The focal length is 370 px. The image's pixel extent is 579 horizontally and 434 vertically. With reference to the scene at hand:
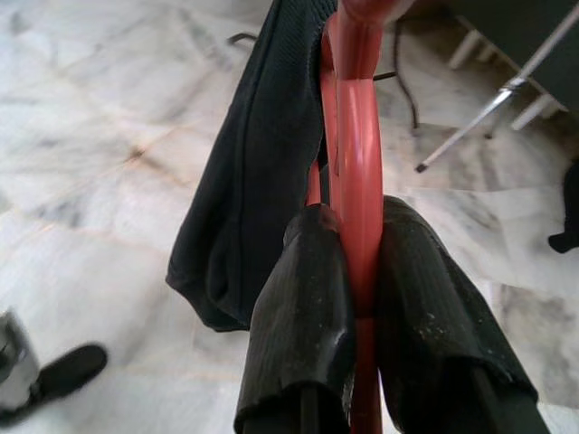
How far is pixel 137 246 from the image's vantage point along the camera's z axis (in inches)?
32.74

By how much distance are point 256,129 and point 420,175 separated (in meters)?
1.11

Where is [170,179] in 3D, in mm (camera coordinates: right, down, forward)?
(-305, -86, 937)

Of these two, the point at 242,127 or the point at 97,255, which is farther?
the point at 97,255

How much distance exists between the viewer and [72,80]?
3.337 ft

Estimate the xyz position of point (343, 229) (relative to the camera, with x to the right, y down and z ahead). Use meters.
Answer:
(0.011, 0.003, 0.071)

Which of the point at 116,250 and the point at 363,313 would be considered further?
the point at 116,250

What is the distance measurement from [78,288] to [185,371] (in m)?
0.28

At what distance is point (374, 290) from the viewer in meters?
0.07

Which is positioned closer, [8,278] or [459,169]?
[8,278]

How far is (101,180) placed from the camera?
35.15 inches

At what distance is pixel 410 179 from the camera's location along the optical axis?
114.5 centimetres

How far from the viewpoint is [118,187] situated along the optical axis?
89.4 cm

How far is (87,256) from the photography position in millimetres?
794

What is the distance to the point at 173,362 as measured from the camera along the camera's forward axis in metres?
0.72

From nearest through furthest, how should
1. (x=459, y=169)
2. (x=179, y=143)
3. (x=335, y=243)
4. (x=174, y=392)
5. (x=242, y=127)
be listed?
1. (x=335, y=243)
2. (x=242, y=127)
3. (x=174, y=392)
4. (x=179, y=143)
5. (x=459, y=169)

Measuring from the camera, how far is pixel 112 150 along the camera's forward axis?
93.9 cm

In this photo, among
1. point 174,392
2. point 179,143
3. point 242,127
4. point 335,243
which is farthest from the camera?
point 179,143

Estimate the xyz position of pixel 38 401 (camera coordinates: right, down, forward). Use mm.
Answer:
(-430, 325, 623)

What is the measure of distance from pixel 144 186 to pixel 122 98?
307 millimetres

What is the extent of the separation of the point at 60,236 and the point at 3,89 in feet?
1.54

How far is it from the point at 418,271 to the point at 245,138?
0.11 meters

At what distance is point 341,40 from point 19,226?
0.94 m
